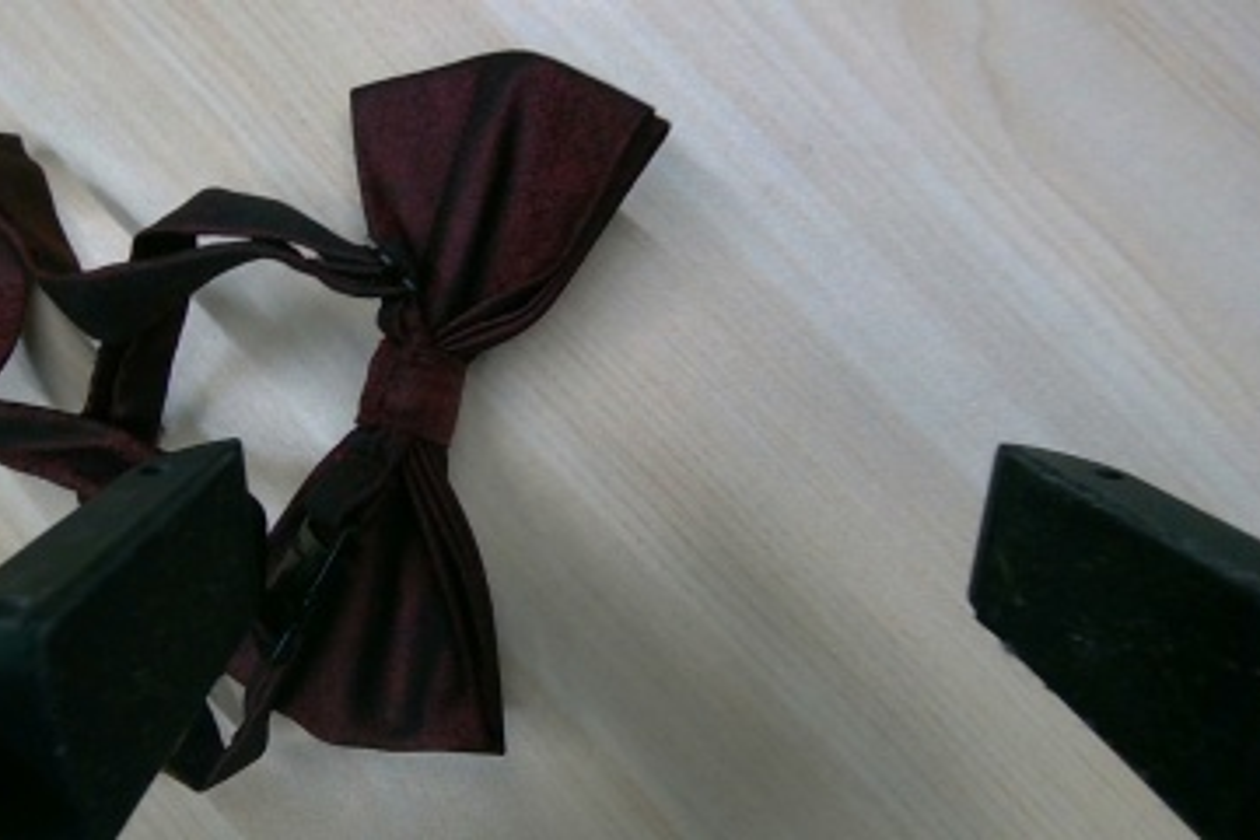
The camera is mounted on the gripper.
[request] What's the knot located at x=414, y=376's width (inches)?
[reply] roughly 0.6 in
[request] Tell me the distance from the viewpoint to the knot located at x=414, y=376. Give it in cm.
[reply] Around 12.8 cm.
